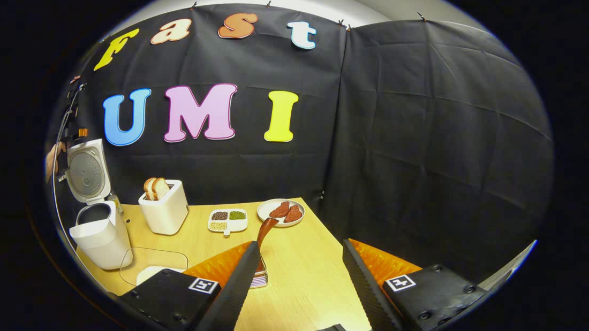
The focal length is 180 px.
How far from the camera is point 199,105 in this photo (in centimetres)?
66.6

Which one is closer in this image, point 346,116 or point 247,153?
point 247,153

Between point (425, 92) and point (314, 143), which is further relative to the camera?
point (314, 143)

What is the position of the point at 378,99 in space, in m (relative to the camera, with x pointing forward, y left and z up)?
(0.743, -0.426, 0.384)

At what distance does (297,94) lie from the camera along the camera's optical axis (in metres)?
0.84

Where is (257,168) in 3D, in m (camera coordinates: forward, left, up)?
(0.872, 0.192, -0.019)

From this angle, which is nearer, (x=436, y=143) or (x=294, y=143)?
(x=436, y=143)

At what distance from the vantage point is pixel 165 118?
2.005 feet

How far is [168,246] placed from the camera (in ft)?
1.30

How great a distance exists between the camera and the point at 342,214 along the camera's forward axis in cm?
97.1

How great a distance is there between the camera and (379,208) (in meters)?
0.77

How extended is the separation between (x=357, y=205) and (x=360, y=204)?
0.02 m

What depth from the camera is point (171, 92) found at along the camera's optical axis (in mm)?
582

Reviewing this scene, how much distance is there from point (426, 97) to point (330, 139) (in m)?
0.61

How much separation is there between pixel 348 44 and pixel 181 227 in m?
1.45

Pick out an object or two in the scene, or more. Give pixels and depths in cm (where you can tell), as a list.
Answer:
- wooden spoon [265,230]: 35.8 cm
- white toaster [164,212]: 42.7 cm
- wire chopstick holder [260,279]
- white rice cooker [96,240]

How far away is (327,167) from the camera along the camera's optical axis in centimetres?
105.6

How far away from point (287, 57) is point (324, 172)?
2.634 ft
